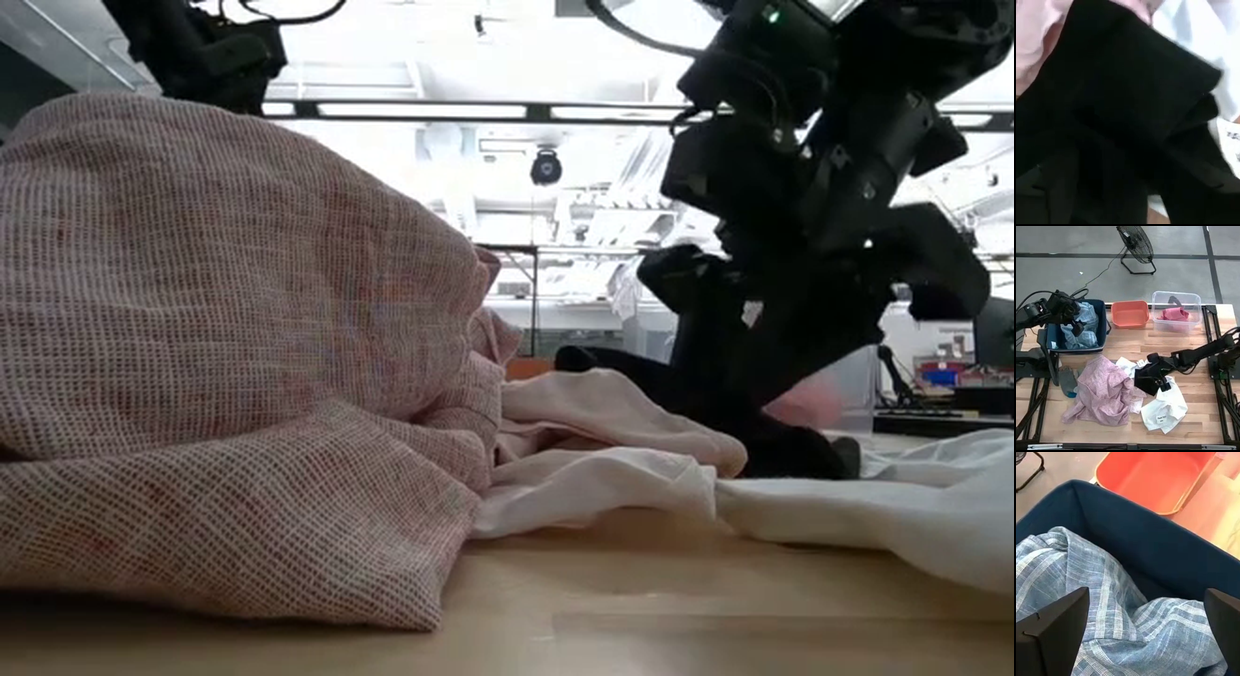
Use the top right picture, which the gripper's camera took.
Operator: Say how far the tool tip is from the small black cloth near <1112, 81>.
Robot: Approximately 3.6 cm.
